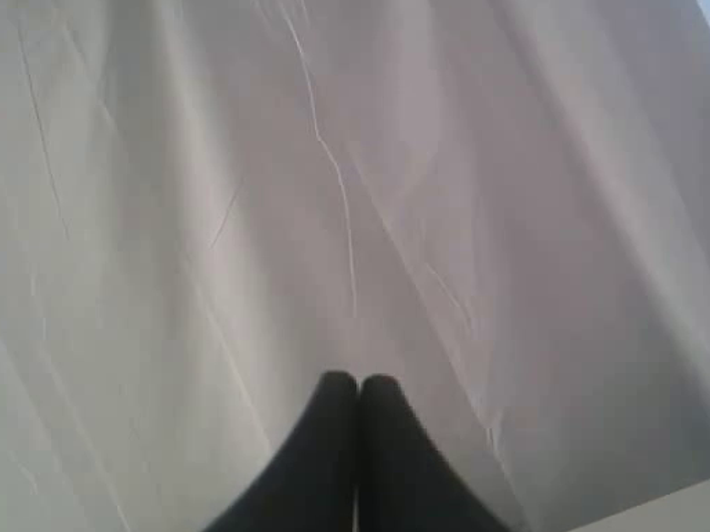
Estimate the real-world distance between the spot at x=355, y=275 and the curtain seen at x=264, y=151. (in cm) 18 centimeters.
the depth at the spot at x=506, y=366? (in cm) 79 centimeters.
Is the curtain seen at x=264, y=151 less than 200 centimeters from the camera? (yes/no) Yes.
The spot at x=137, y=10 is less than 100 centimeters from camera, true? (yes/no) Yes.
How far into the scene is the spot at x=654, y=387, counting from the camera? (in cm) 78 centimeters.
